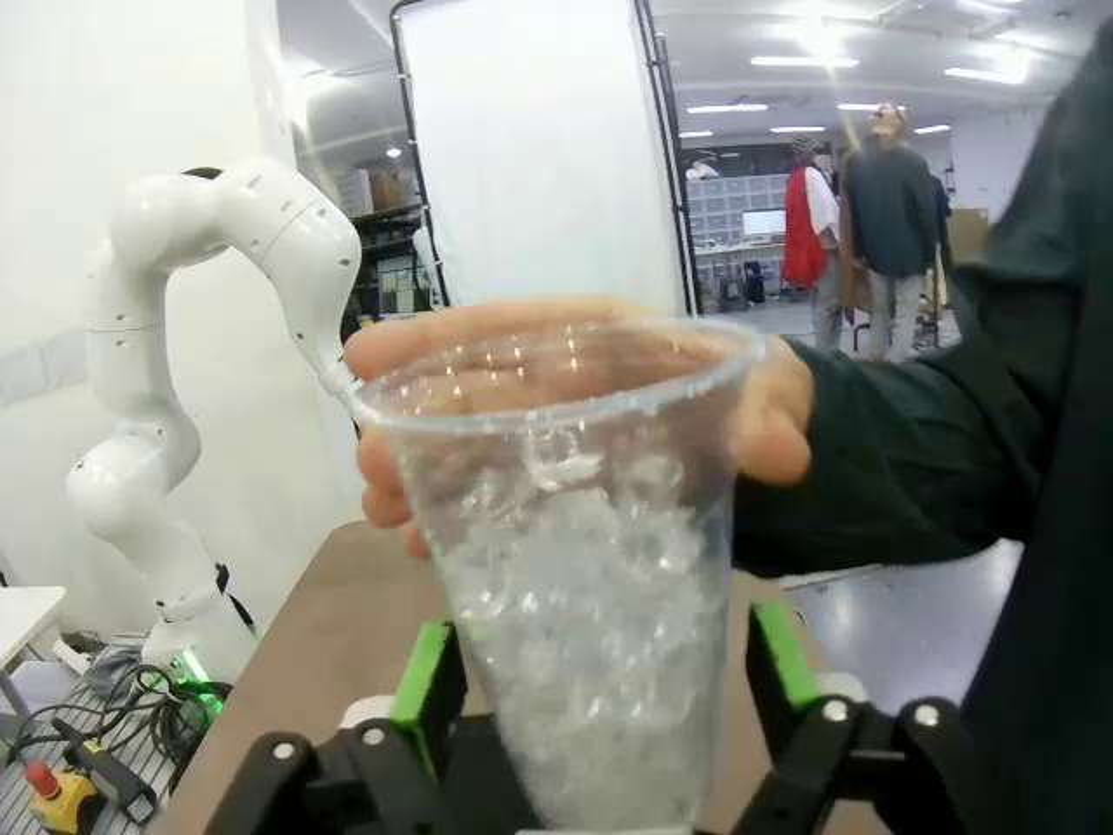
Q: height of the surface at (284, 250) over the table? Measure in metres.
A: 0.413 m
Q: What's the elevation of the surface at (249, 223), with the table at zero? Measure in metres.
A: 0.450 m
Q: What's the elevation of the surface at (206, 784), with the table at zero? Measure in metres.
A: 0.000 m
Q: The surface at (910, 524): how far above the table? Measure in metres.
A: 0.217 m
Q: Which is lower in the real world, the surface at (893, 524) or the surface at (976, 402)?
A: The surface at (893, 524)
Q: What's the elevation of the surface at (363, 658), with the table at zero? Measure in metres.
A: 0.000 m
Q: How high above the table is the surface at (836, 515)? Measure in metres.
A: 0.230 m
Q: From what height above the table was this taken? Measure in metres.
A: 0.395 m
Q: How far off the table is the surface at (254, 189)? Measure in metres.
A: 0.486 m
